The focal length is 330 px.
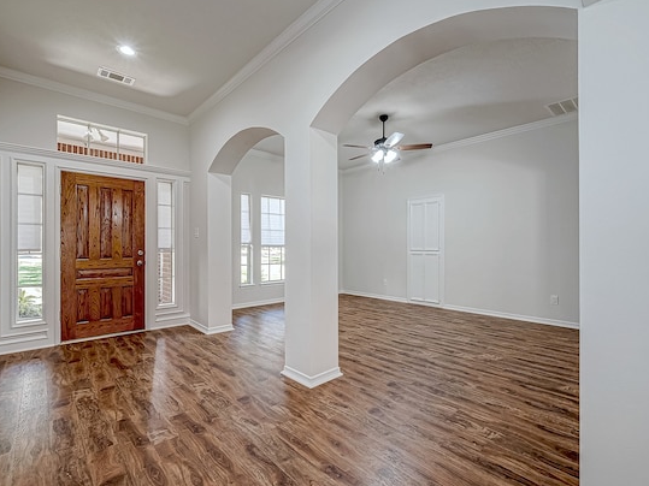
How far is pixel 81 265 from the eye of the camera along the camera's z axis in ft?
13.0

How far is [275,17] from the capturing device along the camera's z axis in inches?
109

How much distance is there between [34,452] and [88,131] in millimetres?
3937

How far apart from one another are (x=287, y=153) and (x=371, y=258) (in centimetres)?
483

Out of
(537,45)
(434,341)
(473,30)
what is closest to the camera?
(473,30)

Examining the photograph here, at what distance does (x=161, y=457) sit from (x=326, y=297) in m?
1.62

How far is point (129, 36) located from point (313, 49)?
5.69 ft

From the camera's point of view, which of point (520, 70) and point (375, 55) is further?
point (520, 70)

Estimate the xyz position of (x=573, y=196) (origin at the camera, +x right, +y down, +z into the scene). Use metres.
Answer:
(3.50, -0.65, 4.78)

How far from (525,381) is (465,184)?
12.5 feet

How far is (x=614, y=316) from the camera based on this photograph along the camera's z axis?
1.32 meters

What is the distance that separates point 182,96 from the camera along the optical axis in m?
4.12

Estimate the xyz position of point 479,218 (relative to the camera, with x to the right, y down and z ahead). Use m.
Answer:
(2.65, -0.42, 5.75)

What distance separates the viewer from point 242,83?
3.65 meters

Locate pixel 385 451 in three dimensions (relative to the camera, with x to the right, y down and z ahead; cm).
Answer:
(35, 121, 191)

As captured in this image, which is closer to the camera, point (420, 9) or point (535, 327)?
point (420, 9)

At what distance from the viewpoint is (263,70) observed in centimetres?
335

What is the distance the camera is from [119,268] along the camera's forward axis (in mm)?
4257

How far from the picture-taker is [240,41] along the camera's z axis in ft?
10.1

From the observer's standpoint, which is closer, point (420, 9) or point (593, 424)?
point (593, 424)

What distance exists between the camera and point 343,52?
2527 mm

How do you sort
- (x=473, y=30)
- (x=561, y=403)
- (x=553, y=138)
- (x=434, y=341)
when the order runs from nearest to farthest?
(x=473, y=30) → (x=561, y=403) → (x=434, y=341) → (x=553, y=138)

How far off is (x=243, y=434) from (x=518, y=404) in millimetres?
2007
